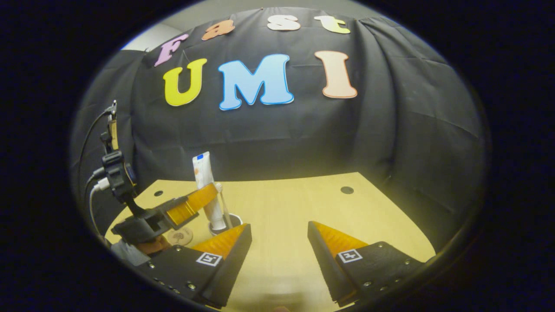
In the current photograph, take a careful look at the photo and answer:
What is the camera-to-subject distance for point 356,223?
315mm

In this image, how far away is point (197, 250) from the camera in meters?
0.07

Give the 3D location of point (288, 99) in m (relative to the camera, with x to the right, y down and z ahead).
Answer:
(0.046, -0.309, 0.578)

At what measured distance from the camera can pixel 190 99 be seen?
58.2cm

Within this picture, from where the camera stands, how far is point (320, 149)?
0.64 metres

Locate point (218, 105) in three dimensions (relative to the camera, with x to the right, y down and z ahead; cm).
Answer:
(-29.7, -30.8, 59.6)

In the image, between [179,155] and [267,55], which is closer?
[267,55]

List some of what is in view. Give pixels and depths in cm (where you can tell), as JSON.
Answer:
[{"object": "tube", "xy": [202, 171]}, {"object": "small cup", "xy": [229, 223]}, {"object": "white toothbrush", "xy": [224, 207]}, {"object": "round brown coaster", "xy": [180, 236], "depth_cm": 26.1}]

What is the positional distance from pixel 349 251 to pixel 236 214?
39.3cm

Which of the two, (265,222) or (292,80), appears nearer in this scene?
(265,222)

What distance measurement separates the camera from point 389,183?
0.62 metres

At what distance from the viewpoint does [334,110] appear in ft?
1.85

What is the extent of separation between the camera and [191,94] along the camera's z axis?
0.57 metres

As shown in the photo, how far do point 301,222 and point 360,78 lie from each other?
75.7 centimetres

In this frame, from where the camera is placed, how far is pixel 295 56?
0.50 metres

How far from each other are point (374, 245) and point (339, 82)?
0.68 meters

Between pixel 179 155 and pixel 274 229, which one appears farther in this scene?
pixel 179 155

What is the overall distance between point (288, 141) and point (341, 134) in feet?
0.83
